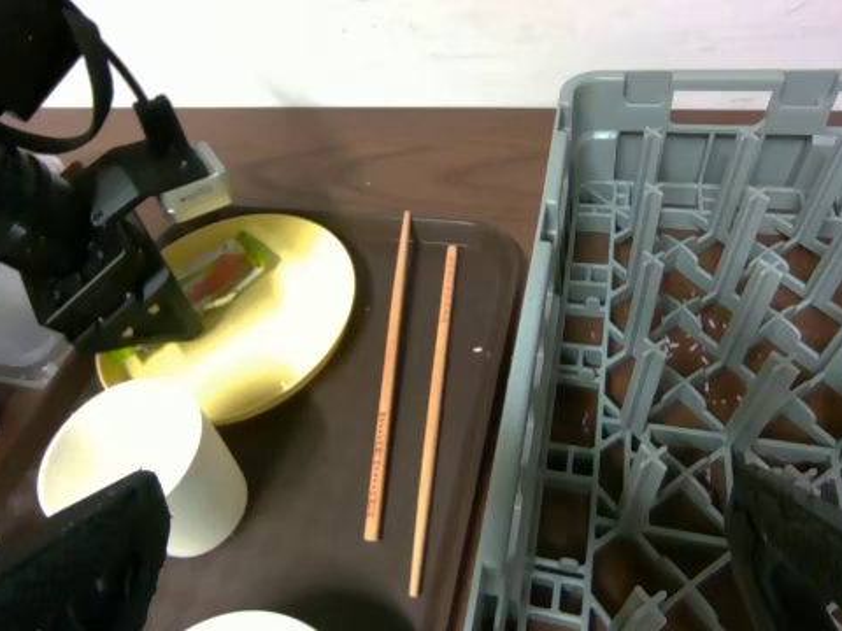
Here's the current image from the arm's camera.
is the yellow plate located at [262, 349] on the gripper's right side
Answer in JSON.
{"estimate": false}
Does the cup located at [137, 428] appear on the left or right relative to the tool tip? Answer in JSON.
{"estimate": "left"}
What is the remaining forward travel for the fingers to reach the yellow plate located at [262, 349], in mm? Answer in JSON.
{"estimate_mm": 274}
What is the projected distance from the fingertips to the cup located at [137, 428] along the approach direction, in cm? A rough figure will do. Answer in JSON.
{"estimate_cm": 16}
